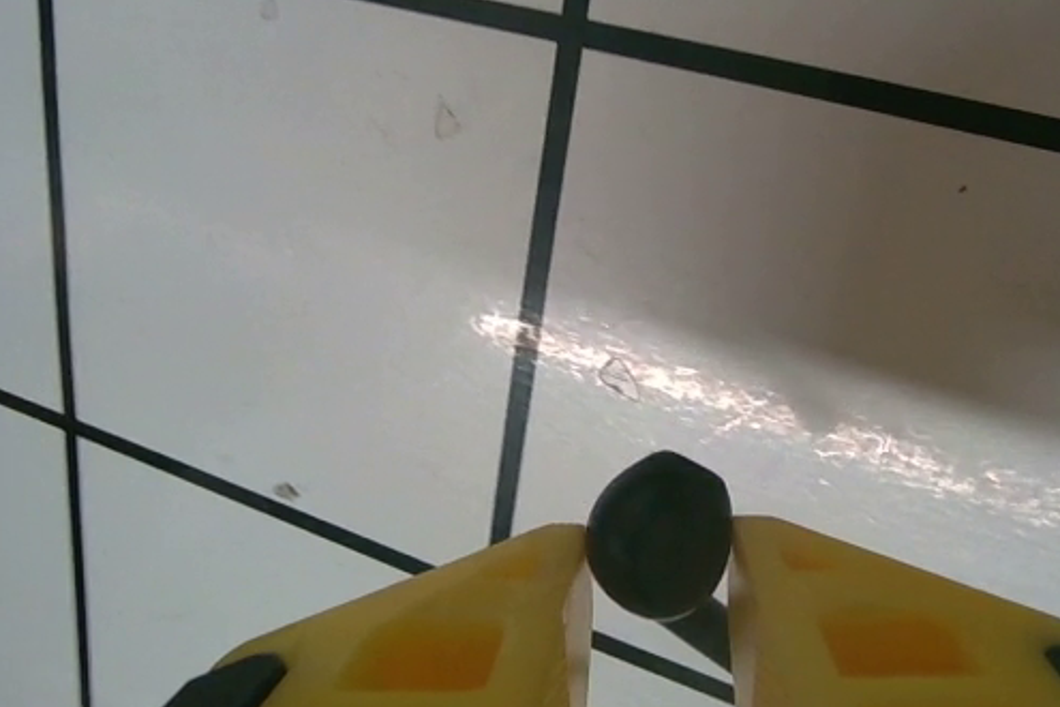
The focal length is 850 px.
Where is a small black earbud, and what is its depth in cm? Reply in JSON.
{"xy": [658, 530], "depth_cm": 9.0}
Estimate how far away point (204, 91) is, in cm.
14.2
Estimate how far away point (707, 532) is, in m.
0.092
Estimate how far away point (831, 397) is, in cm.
12.1
